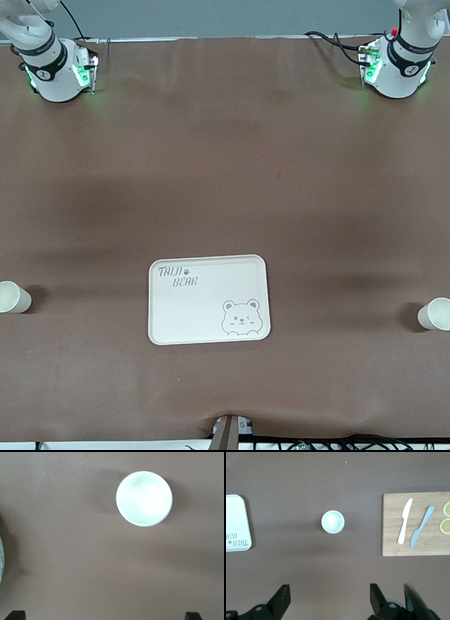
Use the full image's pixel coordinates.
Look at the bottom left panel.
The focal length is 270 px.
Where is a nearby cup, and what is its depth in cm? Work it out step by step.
Location: (144, 499)
Opposite edges: (116, 499), (173, 499)
Size in the image = 173 - 116 = 57 px
Physical size ≈ 7.9 cm
Distance from the camera = focal length * physical size / size in the image = 270 * 7.9 / 57 = 37.4 cm
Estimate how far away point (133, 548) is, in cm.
47.4
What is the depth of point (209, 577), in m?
0.47
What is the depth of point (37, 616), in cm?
50.4
